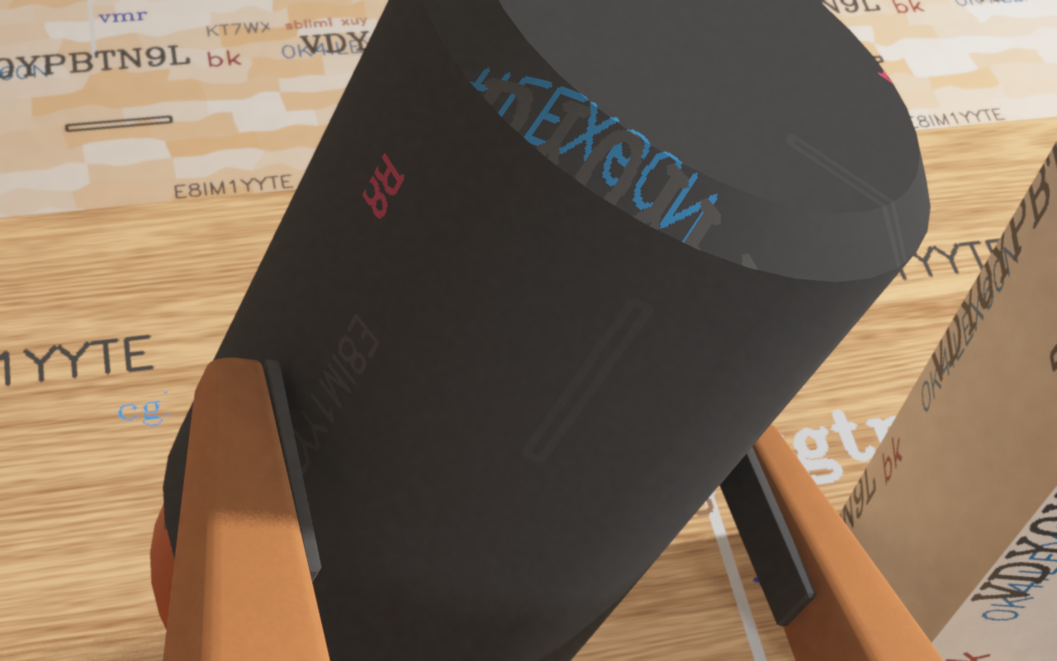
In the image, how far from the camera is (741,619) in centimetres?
43.4

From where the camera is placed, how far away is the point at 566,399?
20.1cm

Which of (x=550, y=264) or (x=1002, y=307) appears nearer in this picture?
(x=550, y=264)

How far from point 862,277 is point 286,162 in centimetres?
115.3

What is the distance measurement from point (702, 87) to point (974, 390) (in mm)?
183

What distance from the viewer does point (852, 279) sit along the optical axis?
196 millimetres

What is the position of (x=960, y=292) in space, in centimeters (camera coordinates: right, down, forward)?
(14.1, -1.2, 50.9)

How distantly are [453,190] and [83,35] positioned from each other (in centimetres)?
126.2

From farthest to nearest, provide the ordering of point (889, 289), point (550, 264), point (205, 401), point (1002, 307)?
1. point (889, 289)
2. point (1002, 307)
3. point (205, 401)
4. point (550, 264)

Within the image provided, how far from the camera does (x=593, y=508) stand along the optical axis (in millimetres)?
217

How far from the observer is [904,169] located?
0.689ft

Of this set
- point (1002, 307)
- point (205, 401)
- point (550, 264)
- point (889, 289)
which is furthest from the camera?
point (889, 289)

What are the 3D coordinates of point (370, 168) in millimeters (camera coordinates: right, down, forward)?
(-21, -21, 204)

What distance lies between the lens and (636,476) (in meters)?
0.213

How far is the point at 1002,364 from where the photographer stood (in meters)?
0.343

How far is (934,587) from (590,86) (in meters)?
0.225

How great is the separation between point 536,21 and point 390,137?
0.96 inches

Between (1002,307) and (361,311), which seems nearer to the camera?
(361,311)

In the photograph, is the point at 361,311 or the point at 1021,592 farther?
the point at 1021,592

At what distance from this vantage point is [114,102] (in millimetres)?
1332

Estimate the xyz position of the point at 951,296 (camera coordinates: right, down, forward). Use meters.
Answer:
(0.137, -0.011, 0.508)

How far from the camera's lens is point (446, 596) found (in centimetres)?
22.8

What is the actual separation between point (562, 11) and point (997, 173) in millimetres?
380
